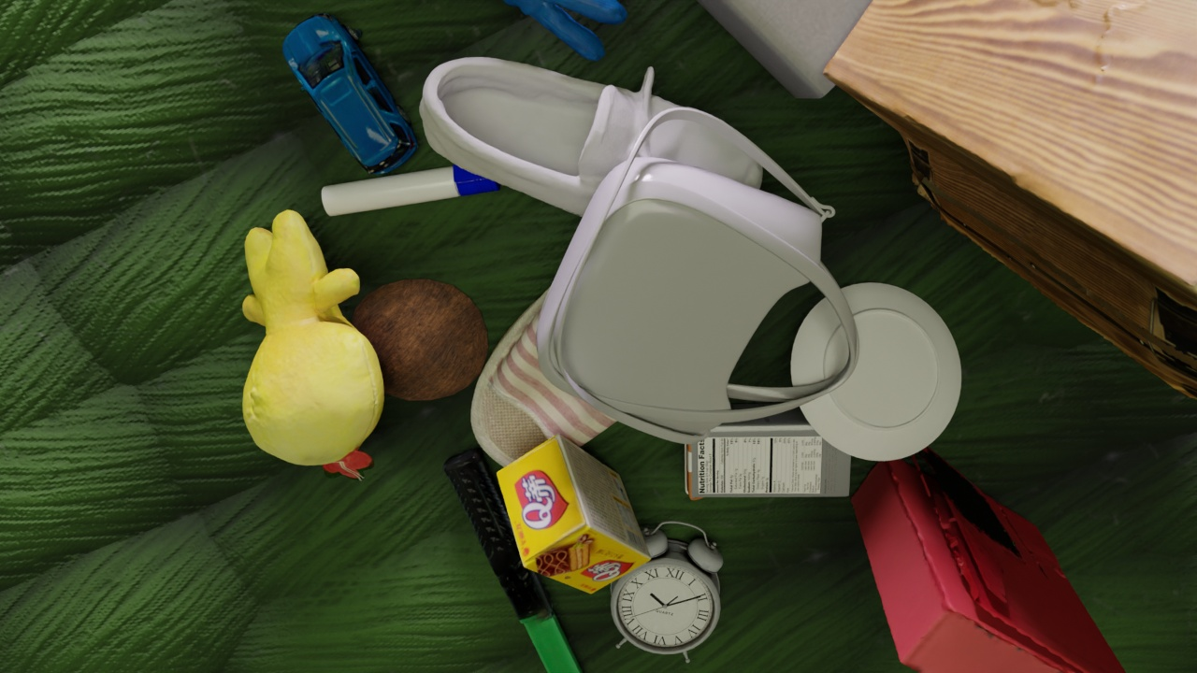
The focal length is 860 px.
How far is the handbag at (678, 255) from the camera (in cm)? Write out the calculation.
Edge pixels: (689, 107), (689, 443)
Physical size across the view ≈ 22.7 cm
Size in the image = 443 - 107 = 336 px
Depth = focal length × physical size / size in the image = 860 × 22.7 / 336 = 58.1 cm
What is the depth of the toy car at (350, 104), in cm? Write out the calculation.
Edge pixels: (303, 21), (397, 168)
Physical size across the view ≈ 12.8 cm
Size in the image = √((397 - 303)² + (168 - 21)²) = 174 px
Depth = focal length × physical size / size in the image = 860 × 12.8 / 174 = 63.3 cm
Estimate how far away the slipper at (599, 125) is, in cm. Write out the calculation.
Edge pixels: (429, 144), (761, 168)
Physical size across the view ≈ 23.4 cm
Size in the image = √((761 - 429)² + (168 - 144)²) = 333 px
Depth = focal length × physical size / size in the image = 860 × 23.4 / 333 = 60.4 cm
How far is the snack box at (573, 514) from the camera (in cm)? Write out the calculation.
Edge pixels: (537, 445), (596, 592)
Physical size across the view ≈ 12.1 cm
Size in the image = √((596 - 537)² + (592 - 445)²) = 158 px
Depth = focal length × physical size / size in the image = 860 × 12.1 / 158 = 65.9 cm
